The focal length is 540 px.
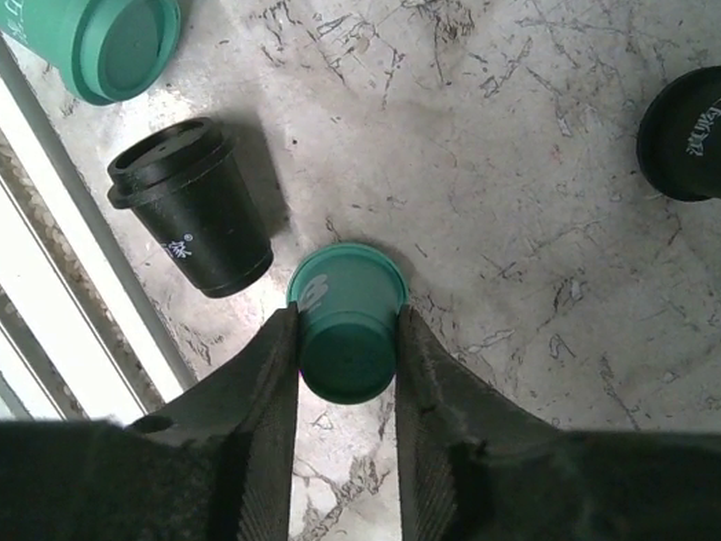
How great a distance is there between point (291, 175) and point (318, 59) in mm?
34

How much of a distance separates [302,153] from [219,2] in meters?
0.046

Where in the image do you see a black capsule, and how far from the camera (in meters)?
[193,222], 0.135 meters

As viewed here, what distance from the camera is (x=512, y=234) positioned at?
0.167 meters

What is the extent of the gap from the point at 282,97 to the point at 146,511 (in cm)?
13.0

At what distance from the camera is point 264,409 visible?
8.2 centimetres

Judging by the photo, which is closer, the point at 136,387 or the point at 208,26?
the point at 208,26

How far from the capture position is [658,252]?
0.169 metres

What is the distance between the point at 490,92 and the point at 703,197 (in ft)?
0.216

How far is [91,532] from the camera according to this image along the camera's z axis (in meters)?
0.034

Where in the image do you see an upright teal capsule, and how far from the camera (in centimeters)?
(347, 325), 12.6 centimeters

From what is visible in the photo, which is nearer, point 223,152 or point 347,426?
point 223,152

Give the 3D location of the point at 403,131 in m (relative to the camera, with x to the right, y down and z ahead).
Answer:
(0.012, -0.040, 0.156)

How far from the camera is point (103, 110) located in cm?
15.5

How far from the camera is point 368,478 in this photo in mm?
204

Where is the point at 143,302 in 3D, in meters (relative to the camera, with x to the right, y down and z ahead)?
(-0.072, 0.011, 0.179)

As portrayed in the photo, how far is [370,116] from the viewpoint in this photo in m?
0.154

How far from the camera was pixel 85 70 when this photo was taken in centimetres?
12.2
